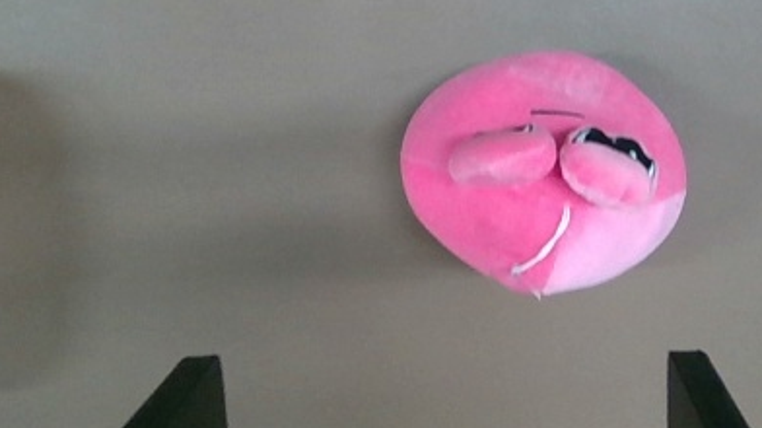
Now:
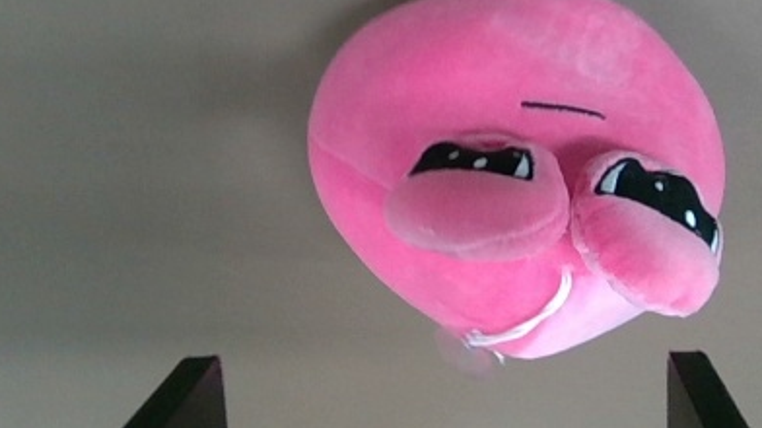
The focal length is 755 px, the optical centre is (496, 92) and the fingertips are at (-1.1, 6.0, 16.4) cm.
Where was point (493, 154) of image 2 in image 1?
[509, 128]
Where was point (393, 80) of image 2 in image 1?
[450, 109]
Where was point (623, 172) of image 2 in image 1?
[589, 133]
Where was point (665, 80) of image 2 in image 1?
[628, 100]
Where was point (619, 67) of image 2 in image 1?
[594, 91]
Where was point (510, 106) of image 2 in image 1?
[523, 113]
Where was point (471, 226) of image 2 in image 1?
[495, 152]
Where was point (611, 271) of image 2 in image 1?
[583, 181]
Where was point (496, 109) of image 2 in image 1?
[514, 116]
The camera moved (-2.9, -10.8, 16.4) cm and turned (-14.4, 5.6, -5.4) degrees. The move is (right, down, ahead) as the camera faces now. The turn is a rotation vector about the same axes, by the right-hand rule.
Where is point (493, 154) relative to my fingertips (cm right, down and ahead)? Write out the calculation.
Same point in image 1: (509, 128)
Lens distortion: small
Corrected for the turn = (509, 128) rotated by (14.4, -5.6, 5.4) degrees = (440, -66)
Shift in y = -66 - 154 = -220 px
Pixels from centre = -66 - 92 = -158 px
Depth = (focal length * move down - pixels from centre * move ahead) / shift = (755 * (-10.8) - (-158) * 16.4) / (-220) = (-8154 - (-2591.2)) / (-220) = -5562.8 / (-220) = 25.3 cm
Right of the camera = (x - centre x) * depth / focal length = (493 - 496) * 25.3 / 755 = -0.1 cm
Down from the camera = (y - centre y) * depth / focal length = (154 - 92) * 25.3 / 755 = 2.1 cm
From the fingertips = (right, down, depth) - fingertips = (-0.1, 2.1, 25.3) - (-1.1, 6.0, 16.4) = (1.0, -3.9, 8.9) cm
Between the fingers? no
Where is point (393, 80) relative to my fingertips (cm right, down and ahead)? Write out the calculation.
Same point in image 1: (450, 109)
Lens distortion: small
Corrected for the turn = (450, 109) rotated by (14.4, -5.6, 5.4) degrees = (380, -93)
Shift in y = -93 - 80 = -173 px
Pixels from centre = -93 - 92 = -185 px
Depth = (focal length * move down - pixels from centre * move ahead) / shift = (755 * (-10.8) - (-185) * 16.4) / (-173) = (-8154 - (-3034)) / (-173) = -5120 / (-173) = 29.6 cm
Right of the camera = (x - centre x) * depth / focal length = (393 - 496) * 29.6 / 755 = -4.0 cm
Down from the camera = (y - centre y) * depth / focal length = (80 - 92) * 29.6 / 755 = -0.5 cm
From the fingertips = (right, down, depth) - fingertips = (-4.0, -0.5, 29.6) - (-1.1, 6.0, 16.4) = (-2.9, -6.5, 13.2) cm
Between the fingers? no
